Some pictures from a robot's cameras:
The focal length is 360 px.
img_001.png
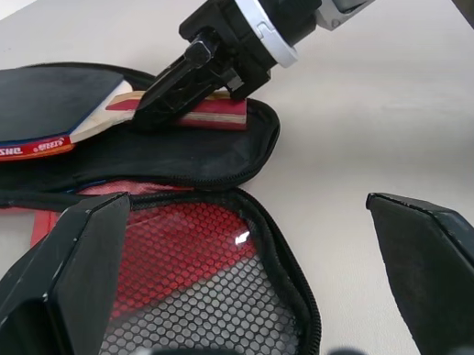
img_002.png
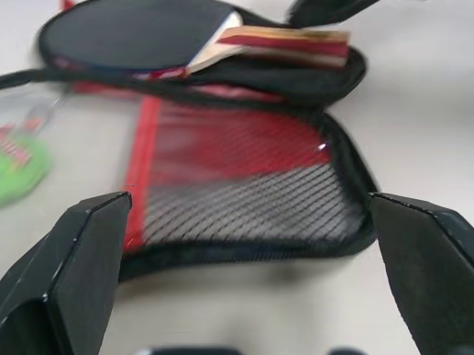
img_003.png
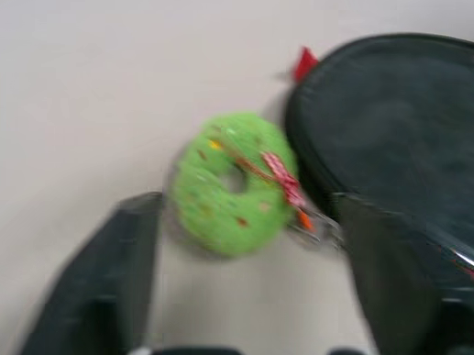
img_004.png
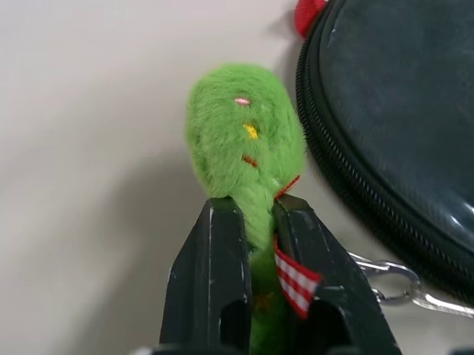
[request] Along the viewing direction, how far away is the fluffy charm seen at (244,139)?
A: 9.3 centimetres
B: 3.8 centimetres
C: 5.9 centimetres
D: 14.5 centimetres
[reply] A
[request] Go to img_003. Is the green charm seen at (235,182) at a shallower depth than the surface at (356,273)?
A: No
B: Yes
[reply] A
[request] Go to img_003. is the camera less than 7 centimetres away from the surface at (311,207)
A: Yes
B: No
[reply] B
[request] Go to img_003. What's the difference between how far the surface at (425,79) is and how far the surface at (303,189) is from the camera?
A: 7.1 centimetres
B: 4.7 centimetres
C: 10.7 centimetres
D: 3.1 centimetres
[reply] B
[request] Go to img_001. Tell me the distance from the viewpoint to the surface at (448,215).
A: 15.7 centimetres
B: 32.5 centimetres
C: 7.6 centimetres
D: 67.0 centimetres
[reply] C
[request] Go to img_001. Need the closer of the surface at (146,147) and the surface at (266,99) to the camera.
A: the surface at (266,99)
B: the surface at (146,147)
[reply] B
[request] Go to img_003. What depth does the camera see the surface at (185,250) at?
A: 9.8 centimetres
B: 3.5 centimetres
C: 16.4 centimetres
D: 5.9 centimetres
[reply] C
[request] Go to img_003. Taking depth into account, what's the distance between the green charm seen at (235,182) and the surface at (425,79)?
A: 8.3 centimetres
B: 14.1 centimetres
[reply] B
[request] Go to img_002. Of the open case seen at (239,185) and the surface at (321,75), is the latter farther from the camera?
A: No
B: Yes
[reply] B
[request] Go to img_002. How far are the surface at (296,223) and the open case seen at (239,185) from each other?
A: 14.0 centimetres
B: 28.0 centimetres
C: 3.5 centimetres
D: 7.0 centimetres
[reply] C
